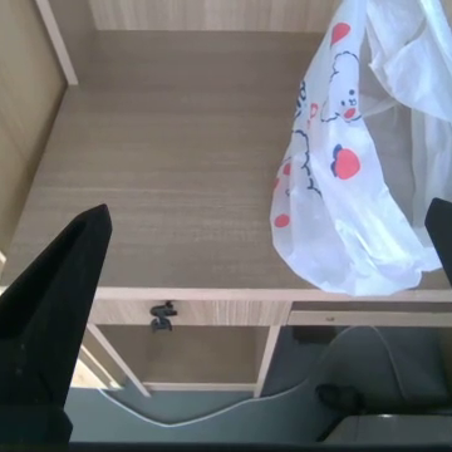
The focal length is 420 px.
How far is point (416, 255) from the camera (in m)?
0.349
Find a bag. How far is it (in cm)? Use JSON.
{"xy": [388, 151], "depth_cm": 54.5}
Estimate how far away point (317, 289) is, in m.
0.435
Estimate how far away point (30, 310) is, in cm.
8.9
